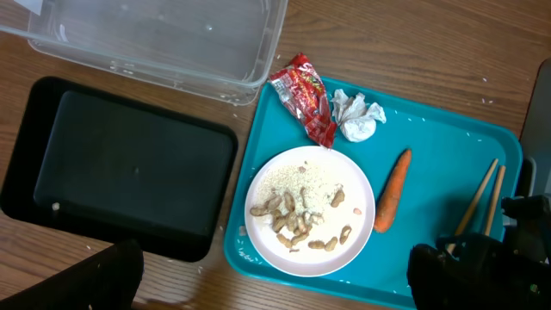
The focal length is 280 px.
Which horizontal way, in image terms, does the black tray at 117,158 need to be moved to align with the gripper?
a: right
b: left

a

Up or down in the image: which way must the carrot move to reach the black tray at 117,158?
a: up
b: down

a

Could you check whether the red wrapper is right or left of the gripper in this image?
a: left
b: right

b

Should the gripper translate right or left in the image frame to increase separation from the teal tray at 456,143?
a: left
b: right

a

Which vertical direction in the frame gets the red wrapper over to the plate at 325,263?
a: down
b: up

a

